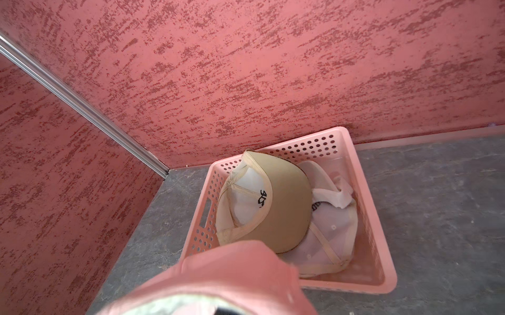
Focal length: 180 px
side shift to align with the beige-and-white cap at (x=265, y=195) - right 35mm
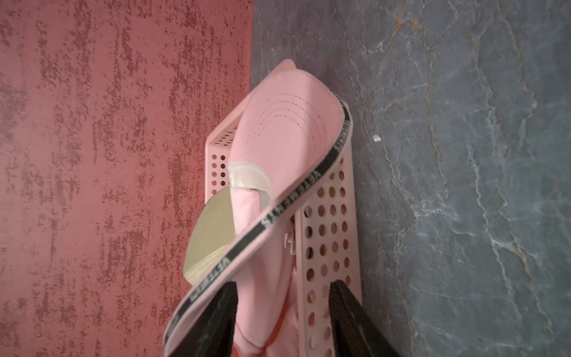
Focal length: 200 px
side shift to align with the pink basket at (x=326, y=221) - right 36mm
